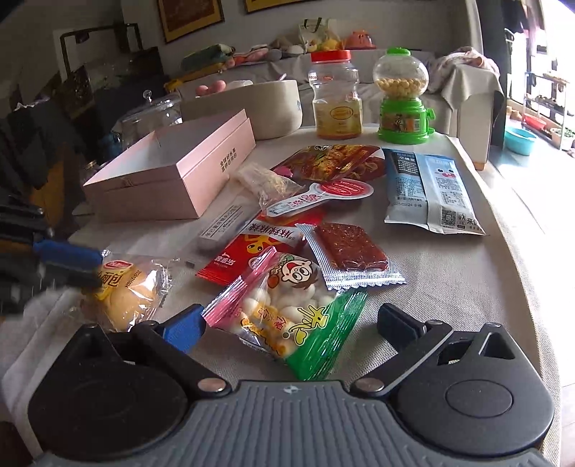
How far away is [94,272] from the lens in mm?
148

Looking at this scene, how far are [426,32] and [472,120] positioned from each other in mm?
1004

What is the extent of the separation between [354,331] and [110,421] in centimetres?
13.4

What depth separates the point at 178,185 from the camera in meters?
0.257

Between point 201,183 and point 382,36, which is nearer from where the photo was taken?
point 201,183

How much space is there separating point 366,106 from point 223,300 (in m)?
1.450

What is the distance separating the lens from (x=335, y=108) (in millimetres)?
377

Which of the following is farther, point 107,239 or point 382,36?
point 382,36

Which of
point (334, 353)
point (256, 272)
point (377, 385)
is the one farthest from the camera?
point (256, 272)

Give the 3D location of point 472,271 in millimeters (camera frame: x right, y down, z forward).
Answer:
(131, 20, 161)

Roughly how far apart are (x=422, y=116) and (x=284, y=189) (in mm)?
260

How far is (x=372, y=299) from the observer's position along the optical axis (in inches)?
6.38

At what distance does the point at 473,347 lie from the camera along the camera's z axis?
63 millimetres

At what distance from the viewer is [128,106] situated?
5.823 ft

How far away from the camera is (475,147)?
49.35 inches

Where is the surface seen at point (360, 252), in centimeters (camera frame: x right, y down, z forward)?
(4.7, 0.6, 17.7)

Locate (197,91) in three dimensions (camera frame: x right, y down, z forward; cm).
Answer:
(-17.5, -28.5, 42.5)

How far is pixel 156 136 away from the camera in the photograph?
1.427 feet

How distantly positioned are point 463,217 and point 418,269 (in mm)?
69

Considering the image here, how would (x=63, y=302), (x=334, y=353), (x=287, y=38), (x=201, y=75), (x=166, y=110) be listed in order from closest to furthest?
(x=334, y=353), (x=63, y=302), (x=166, y=110), (x=287, y=38), (x=201, y=75)

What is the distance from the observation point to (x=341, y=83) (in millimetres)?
355

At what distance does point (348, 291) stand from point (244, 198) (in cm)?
17.9
